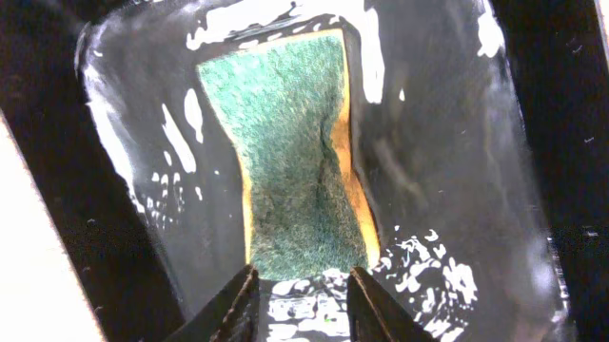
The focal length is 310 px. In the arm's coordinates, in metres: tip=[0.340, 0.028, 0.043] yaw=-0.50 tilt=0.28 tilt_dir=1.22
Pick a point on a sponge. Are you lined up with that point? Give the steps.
Sponge: pixel (276, 85)
Where the gripper would land: (306, 230)
Offset right in the picture ≈ -0.014 m
Offset up in the picture ≈ 0.064 m
Picture right, in the arm's axes = (cos(yaw), sin(yaw)) = (cos(-0.50), sin(-0.50)) = (0.878, -0.479)
Picture up, in the arm's axes = (-sin(yaw), cos(yaw)) = (0.479, 0.878)
Move = offset right × picture right + offset up × picture up = -0.014 × (0.878, -0.479) + 0.064 × (0.479, 0.878) = (0.018, 0.063) m
Target = tip + move = (0.340, 0.028) + (0.018, 0.063) = (0.358, 0.091) m
Distance to move = √(0.018² + 0.063²) = 0.066 m
Lined up (within 0.02 m)? 0.066 ≥ 0.02, so no
